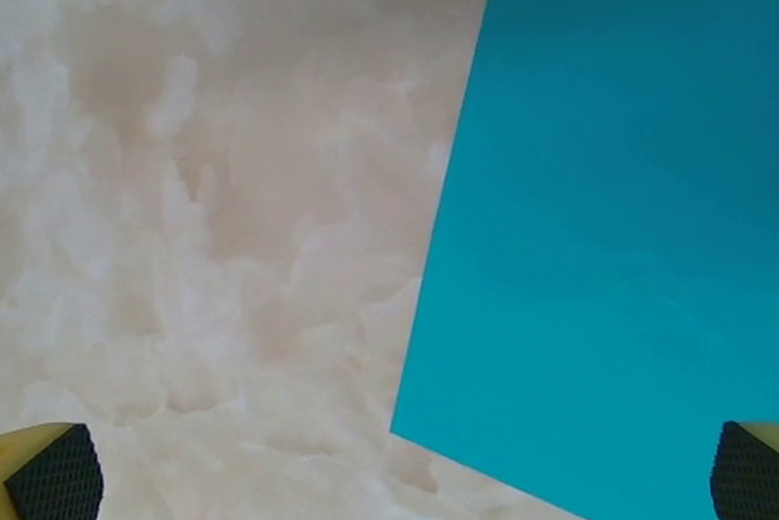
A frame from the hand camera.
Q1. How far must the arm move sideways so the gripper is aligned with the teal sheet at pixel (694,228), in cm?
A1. 6.0 cm right

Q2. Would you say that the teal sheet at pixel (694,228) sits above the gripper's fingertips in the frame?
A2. yes

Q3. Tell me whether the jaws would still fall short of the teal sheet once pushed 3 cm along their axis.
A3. yes

